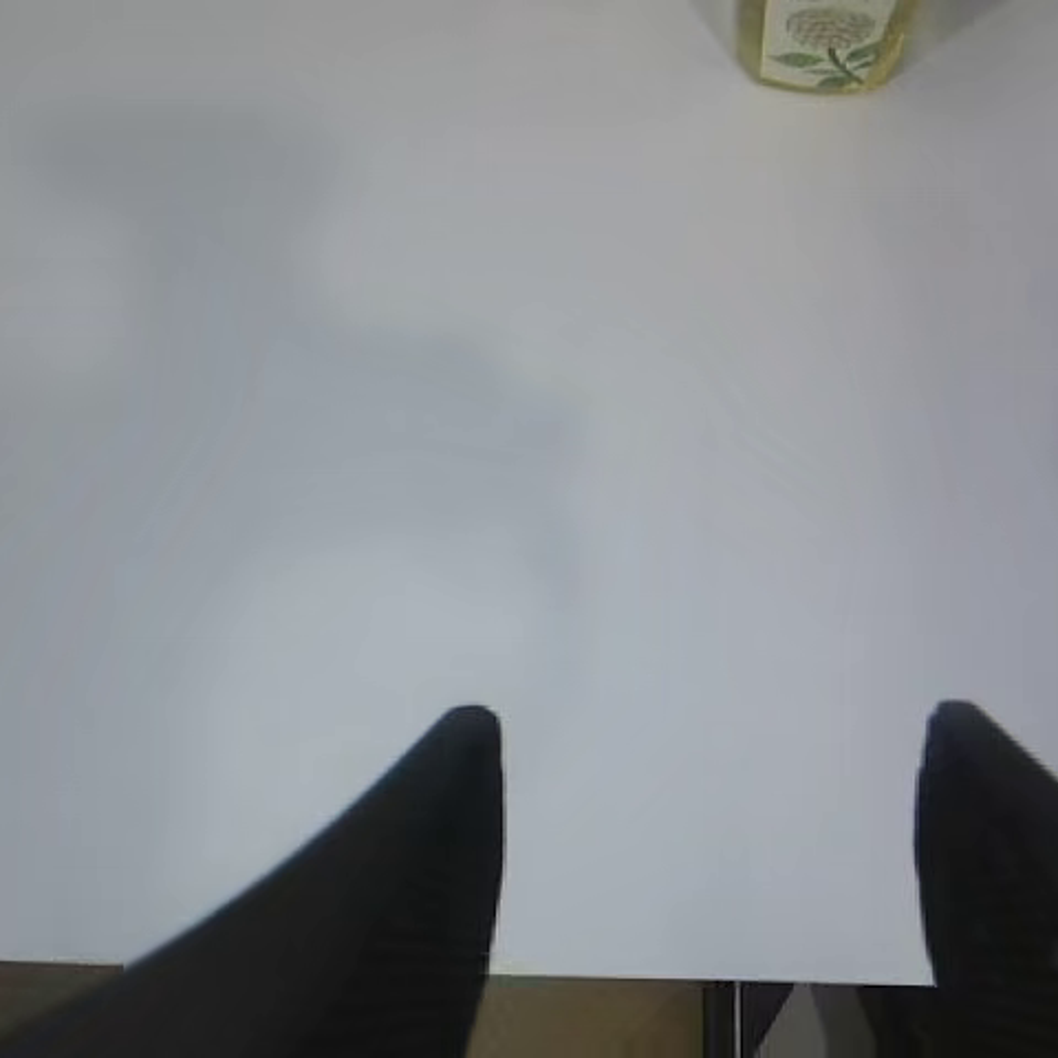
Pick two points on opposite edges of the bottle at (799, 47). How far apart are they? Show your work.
Actual size ≈ 5.6 cm
Opposite edges: (739, 47), (902, 47)
Size in pixels = 902 − 739 = 163 px
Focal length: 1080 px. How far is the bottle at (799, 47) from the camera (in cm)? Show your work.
Distance from the camera = focal length × actual size / size in pixels = 1080 × 5.6 / 163 = 37.1 cm
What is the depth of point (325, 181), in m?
0.40
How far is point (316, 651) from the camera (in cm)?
37.8
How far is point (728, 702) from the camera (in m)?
0.38
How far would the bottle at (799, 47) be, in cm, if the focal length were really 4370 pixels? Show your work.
Distance from the camera = focal length × actual size / size in pixels = 4370 × 5.6 / 163 = 150.1 cm
